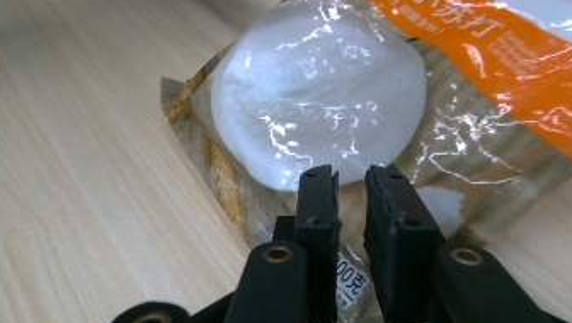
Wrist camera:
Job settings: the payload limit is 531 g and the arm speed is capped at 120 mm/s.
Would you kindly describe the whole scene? A black two-fingered gripper reaches over a shiny plastic package with orange printing and a white round area on it. The package is lying on a light wood-grain surface.
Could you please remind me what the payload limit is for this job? The payload limit for this job is 531 g.
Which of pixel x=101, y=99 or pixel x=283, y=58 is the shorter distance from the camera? pixel x=283, y=58
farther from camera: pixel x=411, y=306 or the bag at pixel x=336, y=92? bag at pixel x=336, y=92
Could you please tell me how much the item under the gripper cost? I can't tell its cost from this photo.
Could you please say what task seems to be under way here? The gripper seems to be getting ready to pick up the plastic package.
